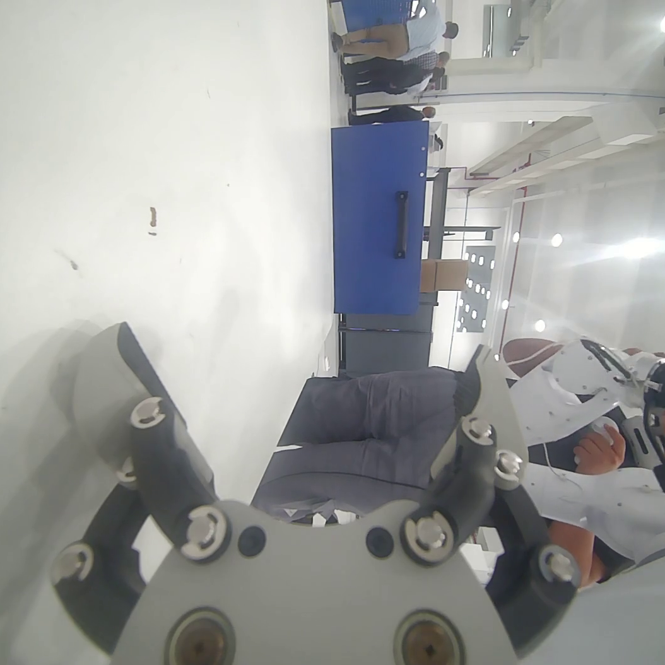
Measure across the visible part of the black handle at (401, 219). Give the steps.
Physical span ~ 13.5 cm
Edge pixels: (400, 258), (402, 191)
Apparent span = sqrt((402 - 400)**2 + (258 - 191)**2) = 67 px
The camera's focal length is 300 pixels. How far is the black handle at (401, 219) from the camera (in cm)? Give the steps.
Distance = focal length * physical span / apparent span = 300 * 13.5 / 67 = 60.4 cm
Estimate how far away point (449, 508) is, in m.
0.07
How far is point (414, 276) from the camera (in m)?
0.68
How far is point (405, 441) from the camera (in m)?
0.85
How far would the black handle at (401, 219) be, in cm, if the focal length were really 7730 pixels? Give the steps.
Distance = focal length * physical span / apparent span = 7730 * 13.5 / 67 = 1557.5 cm
